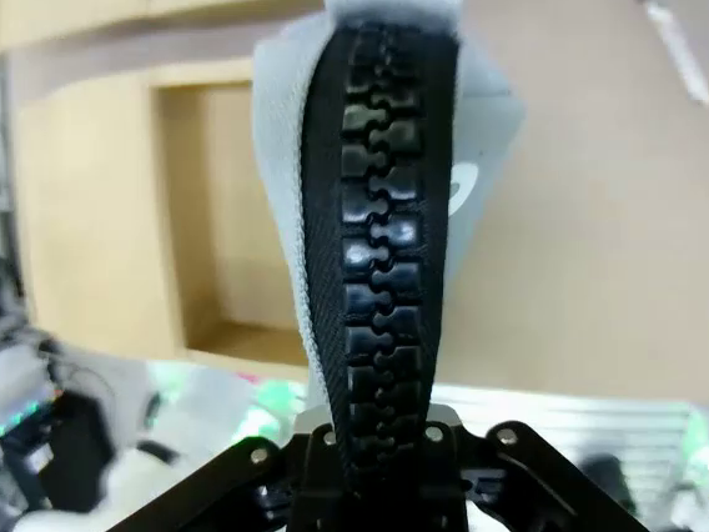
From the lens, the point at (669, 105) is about 30 centimeters away.
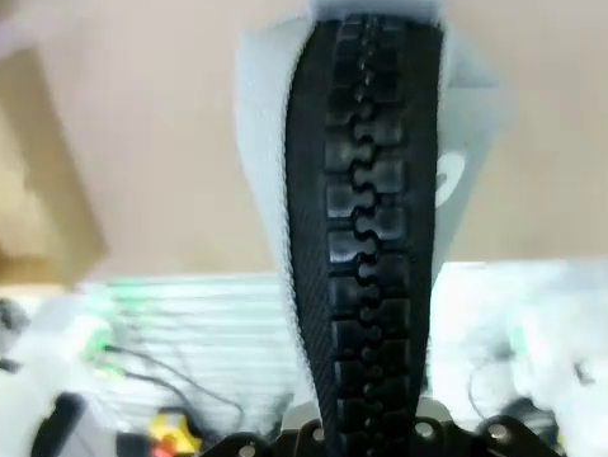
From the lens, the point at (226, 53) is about 35 centimeters away.
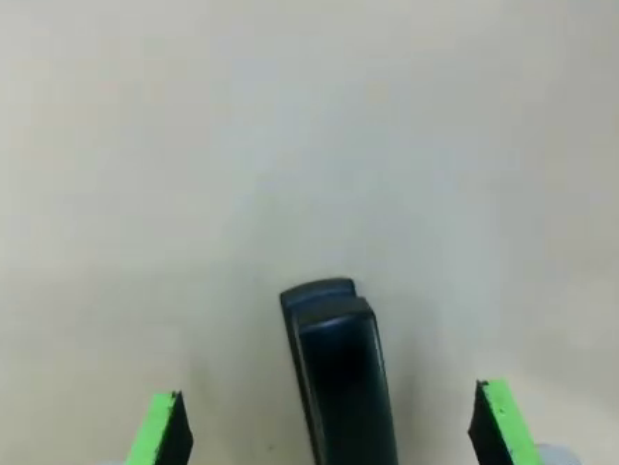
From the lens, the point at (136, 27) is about 22 centimeters away.
